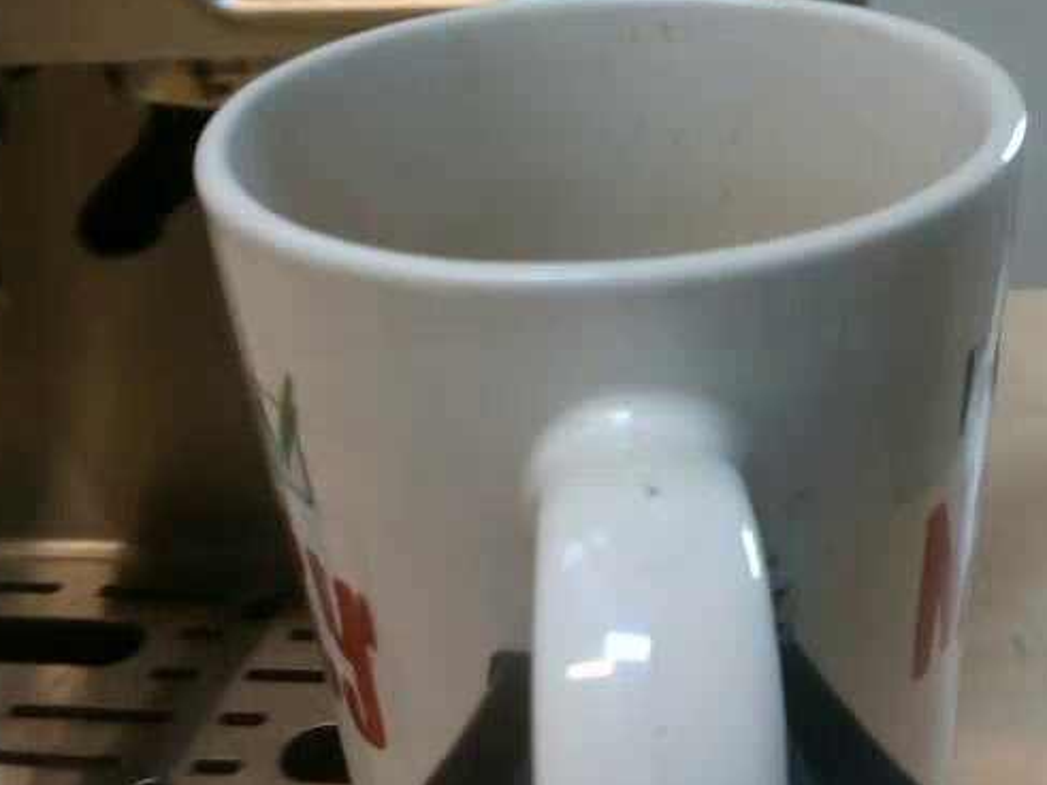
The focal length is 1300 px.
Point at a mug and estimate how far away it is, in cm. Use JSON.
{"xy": [613, 284], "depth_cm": 11.1}
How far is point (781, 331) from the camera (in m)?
0.118
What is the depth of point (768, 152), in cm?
17.5
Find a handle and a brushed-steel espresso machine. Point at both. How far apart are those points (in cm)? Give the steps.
Handle: pixel (655, 679), depth ≈ 8.7 cm
Brushed-steel espresso machine: pixel (139, 771), depth ≈ 31.0 cm
Difference in the image plane ≈ 13.4 cm
Depth difference = 31.0 - 8.7 = 22.3 cm
Total distance = √(difference in the image plane² + depth difference²) = √(13.4² + 22.3²) = 26.0 cm
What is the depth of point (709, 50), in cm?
17.0
